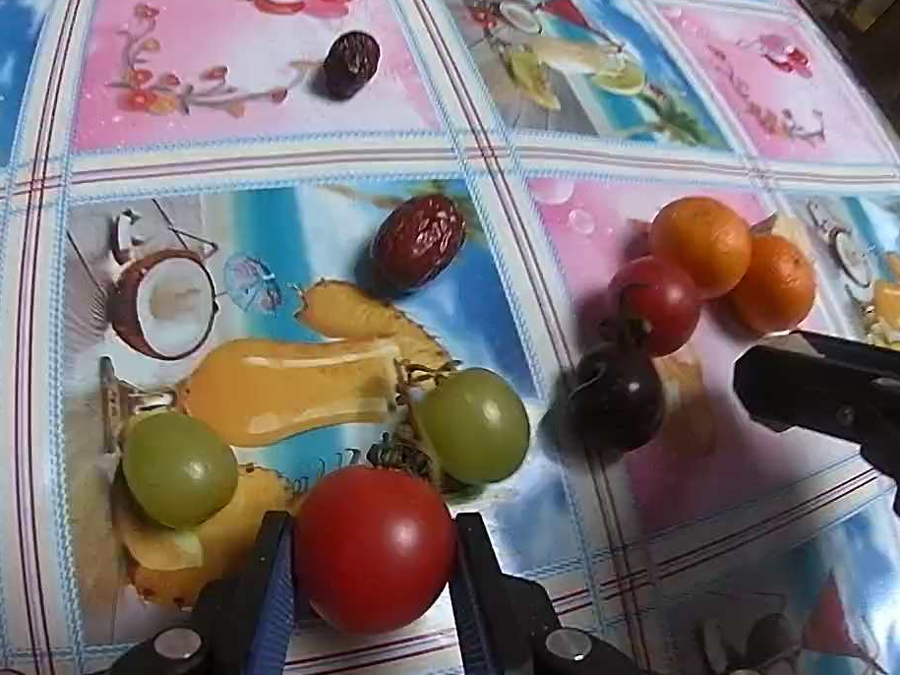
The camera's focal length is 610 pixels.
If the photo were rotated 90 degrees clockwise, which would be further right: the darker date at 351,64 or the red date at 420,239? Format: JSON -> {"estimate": "the darker date"}
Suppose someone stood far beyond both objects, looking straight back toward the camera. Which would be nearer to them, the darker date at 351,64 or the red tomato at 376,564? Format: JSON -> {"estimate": "the darker date"}
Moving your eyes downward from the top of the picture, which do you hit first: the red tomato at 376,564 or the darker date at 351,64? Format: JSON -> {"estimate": "the darker date"}
